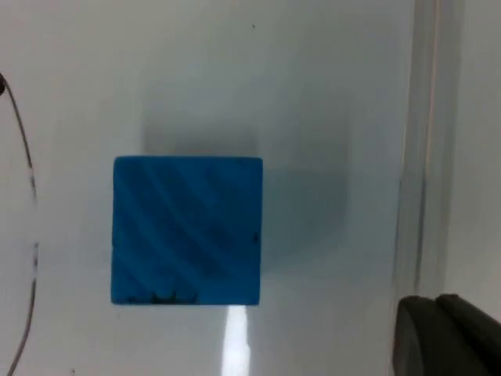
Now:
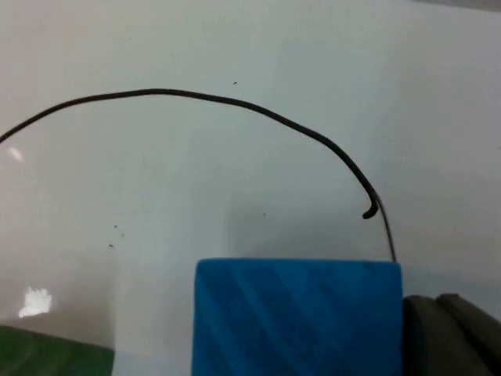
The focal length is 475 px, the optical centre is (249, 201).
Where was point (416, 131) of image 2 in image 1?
[26, 23]
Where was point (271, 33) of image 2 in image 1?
out of view
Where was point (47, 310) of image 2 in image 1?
out of view
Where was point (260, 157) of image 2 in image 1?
out of view
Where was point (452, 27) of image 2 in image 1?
out of view
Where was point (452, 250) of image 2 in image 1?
[62, 112]
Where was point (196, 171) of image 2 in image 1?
out of view
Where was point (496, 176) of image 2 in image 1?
[87, 51]
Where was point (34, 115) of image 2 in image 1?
out of view
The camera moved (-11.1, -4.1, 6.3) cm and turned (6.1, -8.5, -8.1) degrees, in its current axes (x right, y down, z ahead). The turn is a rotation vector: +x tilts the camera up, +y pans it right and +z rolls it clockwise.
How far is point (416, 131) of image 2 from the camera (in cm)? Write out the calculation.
In image 1: (26, 23)
Lens distortion: small
Corrected for the turn = (26, 23) rotated by (-6.1, 8.5, 8.1) degrees = (134, 64)
Shift in x = 134 - 416 = -282 px
Pixels from centre = 134 - 249 = -115 px
Depth = (focal length × move right - pixels from centre × move ahead) / shift = (475 × (-11.1) - (-115) × 6.3) / (-282) = (-5272.5 - (-724.5)) / (-282) = -4548 / (-282) = 16.1 cm
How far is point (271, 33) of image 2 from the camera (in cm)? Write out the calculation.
In image 1: out of view, so can't triangulate
Depth by eye ≈ 17.5 cm
